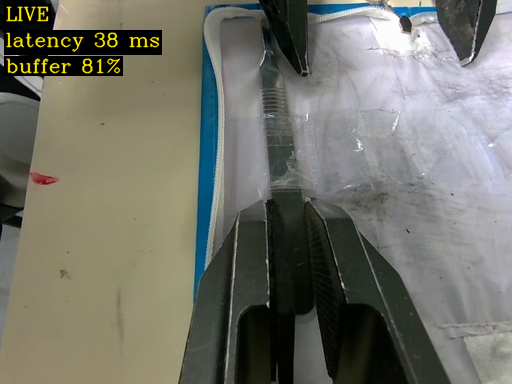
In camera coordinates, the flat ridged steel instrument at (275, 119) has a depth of 11.3 cm.
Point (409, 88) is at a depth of 11.9 cm.
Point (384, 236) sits 9.9 cm from the camera.
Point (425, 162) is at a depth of 10.8 cm.
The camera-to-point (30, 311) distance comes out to 8.8 cm.
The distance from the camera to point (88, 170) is 10.5 cm.
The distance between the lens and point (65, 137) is 11.0 cm.
